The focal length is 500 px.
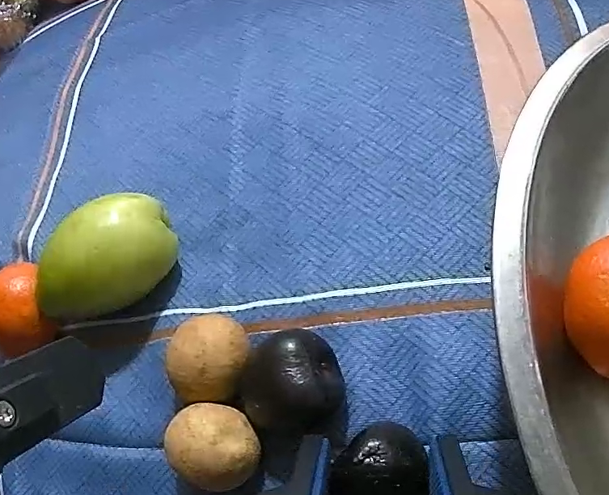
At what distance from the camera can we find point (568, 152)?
125 mm

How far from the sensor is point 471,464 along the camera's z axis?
0.376 feet

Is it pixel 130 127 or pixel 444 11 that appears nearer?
pixel 444 11

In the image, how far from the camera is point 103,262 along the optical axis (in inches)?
5.70

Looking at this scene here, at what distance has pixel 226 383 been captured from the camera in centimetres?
13.1

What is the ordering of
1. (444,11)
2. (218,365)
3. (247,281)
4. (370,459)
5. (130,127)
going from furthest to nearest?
(130,127) > (444,11) > (247,281) > (218,365) > (370,459)

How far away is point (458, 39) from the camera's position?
173mm

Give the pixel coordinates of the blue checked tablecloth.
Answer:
[296,107]

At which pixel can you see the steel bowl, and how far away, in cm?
[547,333], 10.3 cm

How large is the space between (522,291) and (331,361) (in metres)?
0.052

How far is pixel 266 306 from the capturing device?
0.500ft

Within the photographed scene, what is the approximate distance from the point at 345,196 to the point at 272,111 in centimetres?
5.1

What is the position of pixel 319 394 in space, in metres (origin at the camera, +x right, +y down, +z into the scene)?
(0.003, 0.036, 0.120)

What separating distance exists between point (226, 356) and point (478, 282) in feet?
0.242

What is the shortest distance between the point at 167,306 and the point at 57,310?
0.039 meters

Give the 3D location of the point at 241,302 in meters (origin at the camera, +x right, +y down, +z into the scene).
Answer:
(-0.020, 0.017, 0.156)

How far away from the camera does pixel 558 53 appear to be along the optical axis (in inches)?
6.25

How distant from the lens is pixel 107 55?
9.64 inches

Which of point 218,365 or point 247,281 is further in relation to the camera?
point 247,281
